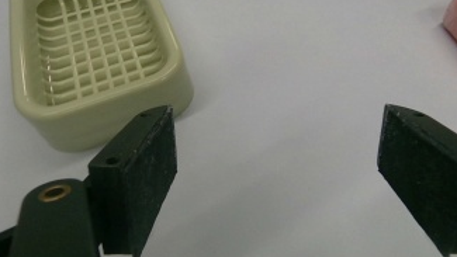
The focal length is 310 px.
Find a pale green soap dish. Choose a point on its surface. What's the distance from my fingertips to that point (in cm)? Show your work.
Where the fingertips would meet: at (272, 127), depth ≈ 11.4 cm
Pale green soap dish: at (100, 70), depth ≈ 17.6 cm
Ahead = object depth − fingertip depth = 17.6 − 11.4 = 6.2 cm
Right of the fingertips ≈ -9.4 cm
Down from the fingertips ≈ -2.8 cm
Straight-line distance = √(ahead² + right² + down²) = √(6.2² + (-9.4)² + (-2.8)²) = 11.6 cm
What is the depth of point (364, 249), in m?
0.140
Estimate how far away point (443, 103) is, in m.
0.186
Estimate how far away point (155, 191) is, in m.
0.081
